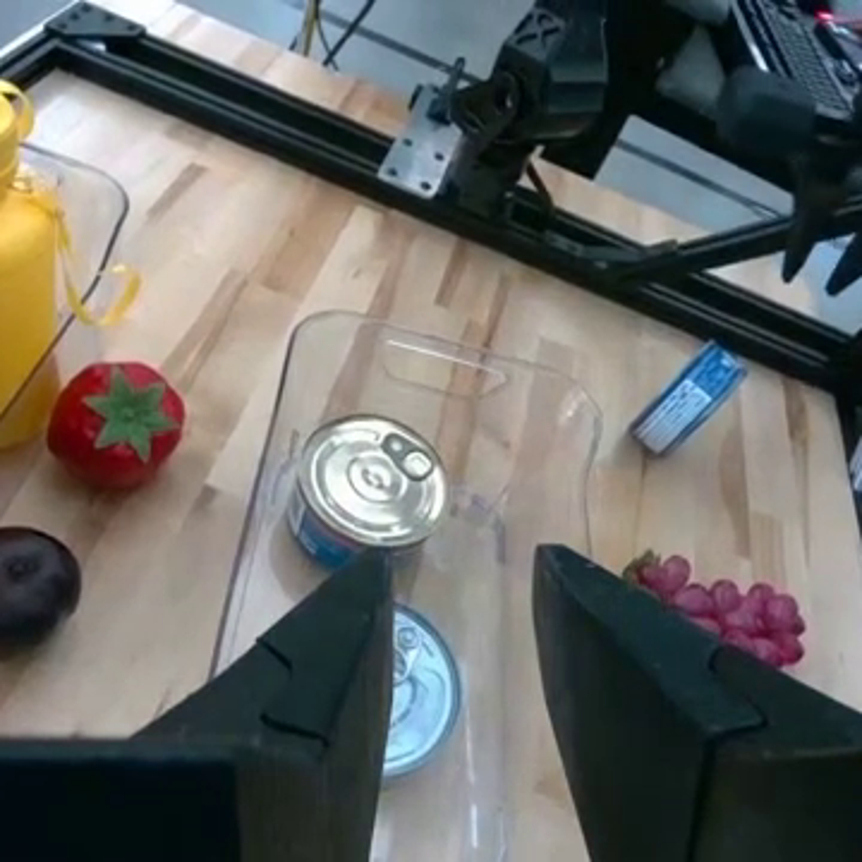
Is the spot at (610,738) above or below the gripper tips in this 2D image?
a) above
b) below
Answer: b
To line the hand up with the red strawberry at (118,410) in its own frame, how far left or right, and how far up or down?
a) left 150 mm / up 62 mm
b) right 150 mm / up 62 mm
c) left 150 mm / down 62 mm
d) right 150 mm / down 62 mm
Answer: c
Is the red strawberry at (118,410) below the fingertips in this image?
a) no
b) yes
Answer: a
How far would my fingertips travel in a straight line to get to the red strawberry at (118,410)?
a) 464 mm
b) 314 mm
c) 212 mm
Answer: b
